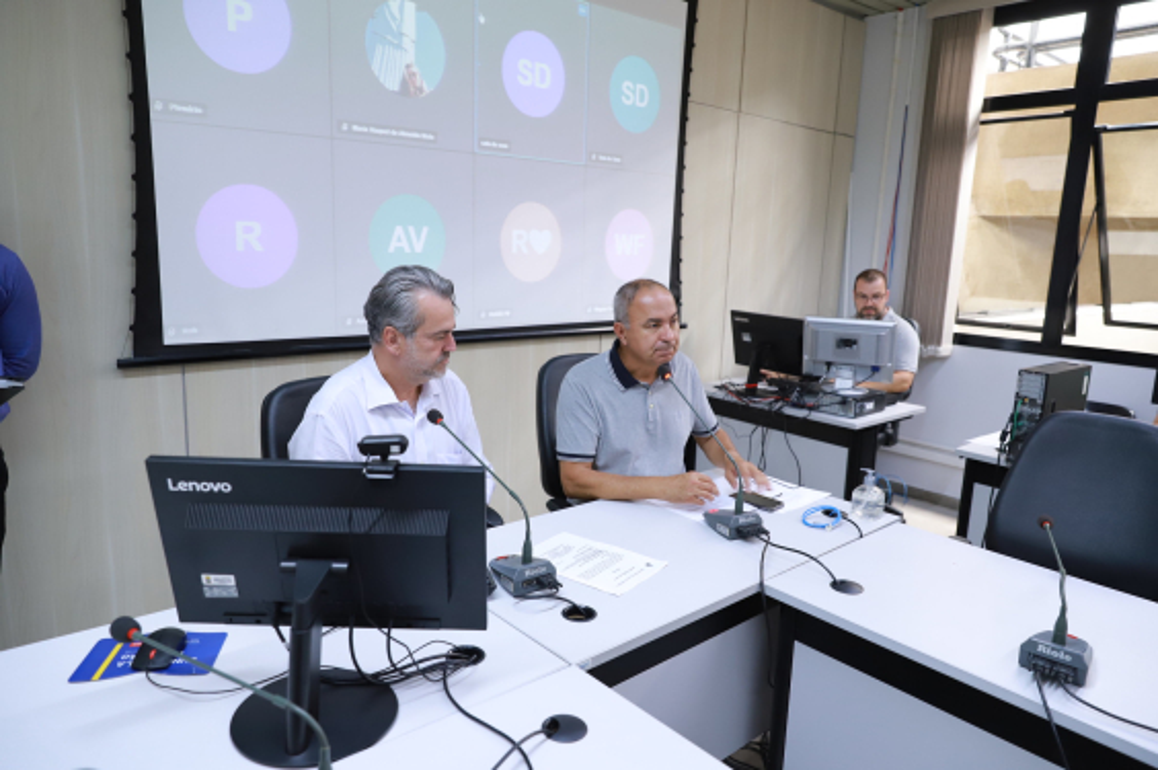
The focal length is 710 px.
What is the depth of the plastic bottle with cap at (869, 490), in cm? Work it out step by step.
Edges: (868, 468), (868, 517)
Real size across the line of sight ~ 13.3 cm
Apparent size = 517 - 468 = 49 px
Depth = focal length * real size / apparent size = 710 * 13.3 / 49 = 192.7 cm
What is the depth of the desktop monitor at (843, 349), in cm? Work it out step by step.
Edges: (803, 349), (893, 349)
Real size across the line of sight ~ 39.7 cm
Apparent size = 893 - 803 = 90 px
Depth = focal length * real size / apparent size = 710 * 39.7 / 90 = 313.2 cm
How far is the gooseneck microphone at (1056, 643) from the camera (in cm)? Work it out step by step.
Edges: (1048, 518), (1026, 669)
Real size across the line of sight ~ 25.6 cm
Apparent size = sqrt((1048 - 1026)**2 + (669 - 518)**2) = 153 px
Depth = focal length * real size / apparent size = 710 * 25.6 / 153 = 118.8 cm
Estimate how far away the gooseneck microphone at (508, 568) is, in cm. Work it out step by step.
Edges: (437, 409), (531, 597)
Real size across the line of sight ~ 42.1 cm
Apparent size = sqrt((531 - 437)**2 + (597 - 409)**2) = 210 px
Depth = focal length * real size / apparent size = 710 * 42.1 / 210 = 142.3 cm
